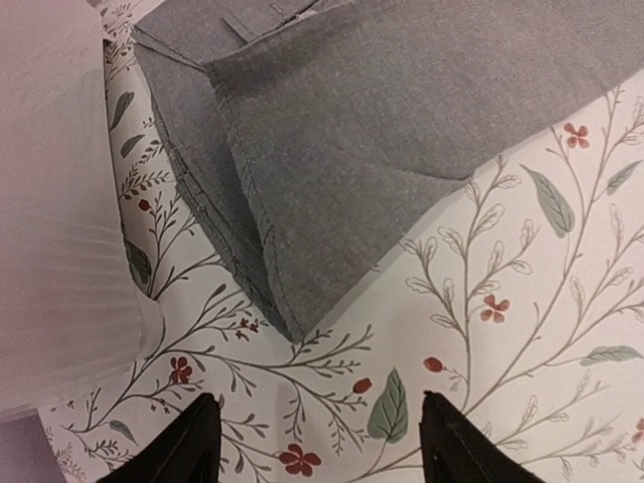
Prompt: what is distance of the spot at (606, 275) to the camera
[m] A rough figure will do. Format: JSON
Response: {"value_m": 0.11}

Prompt: Please estimate how far the spot at (574, 469) lies from the spot at (110, 83). [m] A rough figure will do. Format: JSON
Response: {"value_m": 0.38}

Prompt: How far is the spot at (574, 469) from me, looking through this camera (m)? A rough figure will do. Format: JSON
Response: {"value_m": 0.10}

Prompt: The spot at (409, 138) — depth (m)? A rough figure will do. Format: JSON
Response: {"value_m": 0.14}

Prompt: What's the camera depth reading for the spot at (110, 83) (m)? A rough figure will do. Format: JSON
Response: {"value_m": 0.22}

Prompt: Is the spot at (105, 63) farther from the camera than the spot at (225, 220)? Format: JSON
Response: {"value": true}

